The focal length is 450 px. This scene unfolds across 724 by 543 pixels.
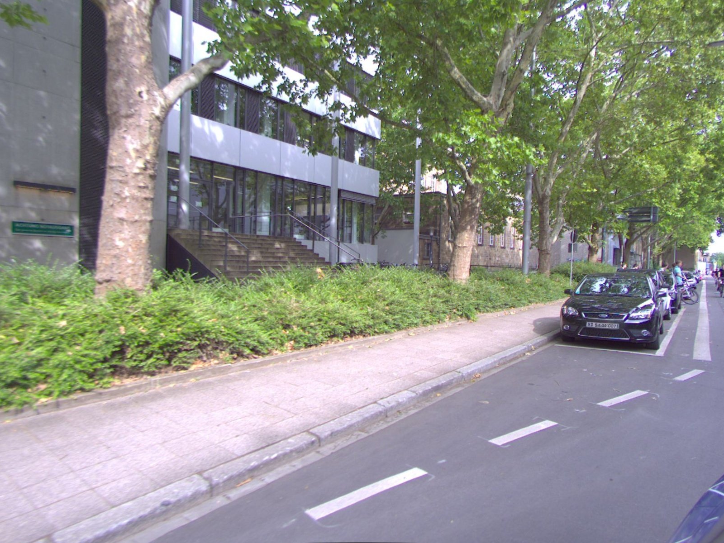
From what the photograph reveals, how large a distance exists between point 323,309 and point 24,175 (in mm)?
8325

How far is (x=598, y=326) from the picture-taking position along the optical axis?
890cm

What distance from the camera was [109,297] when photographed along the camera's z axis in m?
4.94

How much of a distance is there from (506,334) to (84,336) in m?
7.54

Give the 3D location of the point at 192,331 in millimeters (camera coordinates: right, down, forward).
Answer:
(-1930, 659, 5127)

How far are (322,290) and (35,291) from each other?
4.19 metres

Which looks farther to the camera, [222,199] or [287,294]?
[222,199]

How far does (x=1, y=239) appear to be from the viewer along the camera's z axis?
10122 millimetres

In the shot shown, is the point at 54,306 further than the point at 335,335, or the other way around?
the point at 335,335

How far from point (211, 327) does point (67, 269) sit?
74.7 inches

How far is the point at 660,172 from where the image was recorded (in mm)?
31119

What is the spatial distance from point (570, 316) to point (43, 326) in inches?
338

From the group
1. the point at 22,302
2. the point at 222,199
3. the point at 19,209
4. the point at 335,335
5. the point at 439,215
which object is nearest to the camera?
the point at 22,302

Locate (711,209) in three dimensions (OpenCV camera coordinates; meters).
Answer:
(36.30, -6.21, 46.58)

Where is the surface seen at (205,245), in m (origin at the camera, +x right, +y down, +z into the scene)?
(-4.87, -0.77, 13.97)

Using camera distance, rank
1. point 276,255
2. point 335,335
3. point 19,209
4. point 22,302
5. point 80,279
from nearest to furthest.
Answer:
point 22,302 → point 80,279 → point 335,335 → point 19,209 → point 276,255

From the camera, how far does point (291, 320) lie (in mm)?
6718

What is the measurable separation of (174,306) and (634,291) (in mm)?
8693

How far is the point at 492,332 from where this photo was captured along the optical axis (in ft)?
30.9

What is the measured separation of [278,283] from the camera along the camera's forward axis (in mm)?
8082

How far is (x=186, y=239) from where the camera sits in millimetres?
13834

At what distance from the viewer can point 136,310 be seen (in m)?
4.91

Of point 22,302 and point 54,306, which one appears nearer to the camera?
point 54,306
